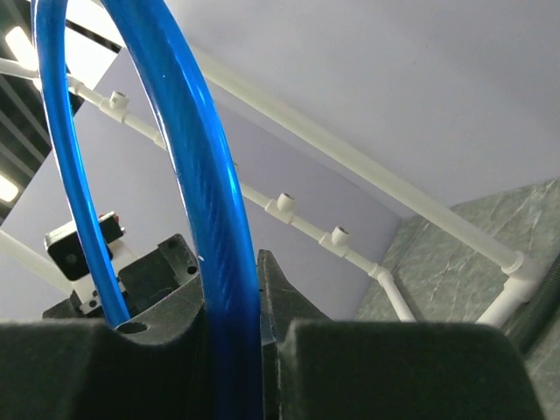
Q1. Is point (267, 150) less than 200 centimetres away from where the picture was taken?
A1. Yes.

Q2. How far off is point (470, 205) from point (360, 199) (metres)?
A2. About 0.311 metres.

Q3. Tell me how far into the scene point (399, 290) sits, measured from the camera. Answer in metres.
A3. About 0.808 metres.

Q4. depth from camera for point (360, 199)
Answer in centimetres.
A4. About 103.7 centimetres.

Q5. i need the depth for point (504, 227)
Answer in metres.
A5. About 0.637 metres.

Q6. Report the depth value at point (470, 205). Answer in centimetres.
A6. About 77.1 centimetres.

